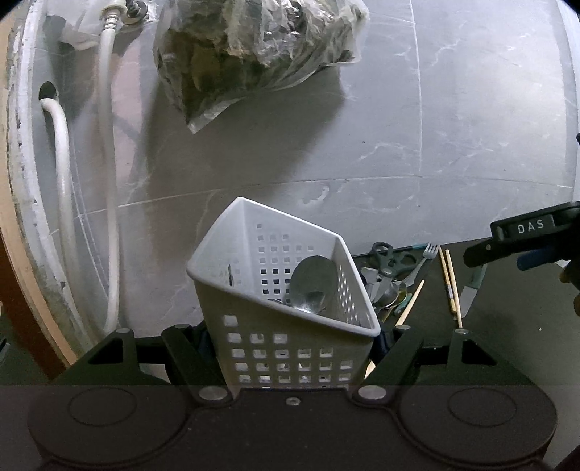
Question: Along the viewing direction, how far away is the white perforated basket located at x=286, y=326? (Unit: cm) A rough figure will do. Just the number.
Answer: 10

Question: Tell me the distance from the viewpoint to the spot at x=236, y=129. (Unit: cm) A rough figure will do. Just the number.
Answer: 36

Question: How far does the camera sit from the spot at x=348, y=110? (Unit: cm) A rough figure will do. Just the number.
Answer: 37

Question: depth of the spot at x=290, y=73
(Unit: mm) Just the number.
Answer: 247

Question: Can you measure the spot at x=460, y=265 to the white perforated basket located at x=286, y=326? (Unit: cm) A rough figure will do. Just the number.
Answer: 43

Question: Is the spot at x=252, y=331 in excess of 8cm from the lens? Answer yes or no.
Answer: Yes.

